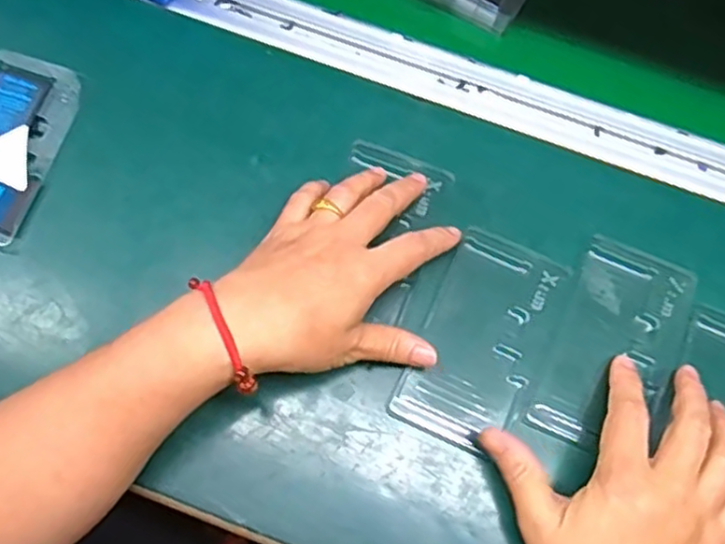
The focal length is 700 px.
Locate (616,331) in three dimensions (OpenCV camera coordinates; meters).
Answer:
(0.153, 0.036, 0.427)

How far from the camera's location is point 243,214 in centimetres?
44.8

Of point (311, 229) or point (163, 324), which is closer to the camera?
point (163, 324)

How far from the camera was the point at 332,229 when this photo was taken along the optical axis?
0.393 metres

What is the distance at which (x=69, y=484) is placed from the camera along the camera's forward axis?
13.34 inches

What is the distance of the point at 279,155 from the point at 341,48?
0.318 feet

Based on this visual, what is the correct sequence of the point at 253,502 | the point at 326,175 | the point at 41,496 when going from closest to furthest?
the point at 41,496
the point at 253,502
the point at 326,175

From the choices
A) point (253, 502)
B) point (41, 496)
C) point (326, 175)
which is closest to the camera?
point (41, 496)

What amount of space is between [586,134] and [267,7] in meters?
0.243

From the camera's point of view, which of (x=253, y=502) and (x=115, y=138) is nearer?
(x=253, y=502)

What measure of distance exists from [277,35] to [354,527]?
328 millimetres

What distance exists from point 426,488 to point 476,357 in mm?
82

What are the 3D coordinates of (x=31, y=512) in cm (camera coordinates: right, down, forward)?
(-16.3, 11.8, 34.1)

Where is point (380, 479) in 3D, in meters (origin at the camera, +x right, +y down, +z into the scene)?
(0.010, 0.118, 0.400)

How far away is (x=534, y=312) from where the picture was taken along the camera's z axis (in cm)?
42.7

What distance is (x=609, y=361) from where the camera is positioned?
421 mm

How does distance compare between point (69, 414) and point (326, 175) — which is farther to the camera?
point (326, 175)

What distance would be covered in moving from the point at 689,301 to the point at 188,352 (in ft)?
0.993

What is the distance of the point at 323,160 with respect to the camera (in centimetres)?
45.6

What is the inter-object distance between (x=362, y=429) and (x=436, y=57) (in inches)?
10.41

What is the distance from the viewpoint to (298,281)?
0.363 meters

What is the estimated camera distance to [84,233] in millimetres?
437

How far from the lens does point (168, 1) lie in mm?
489
